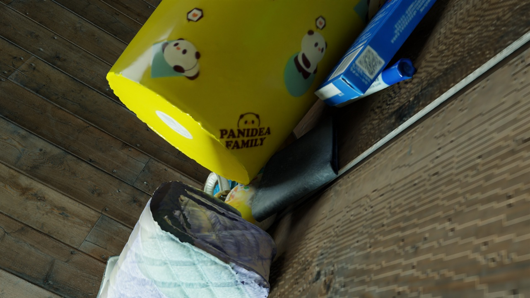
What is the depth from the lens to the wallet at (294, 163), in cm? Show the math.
Edge pixels: (251, 204), (336, 146)
Actual span across the view ≈ 10.8 cm
Apparent span = √((336 - 251)² + (204 - 146)²) = 103 px
Focal length ≈ 380 px
Distance = focal length · actual span / apparent span = 380 · 10.8 / 103 = 39.8 cm
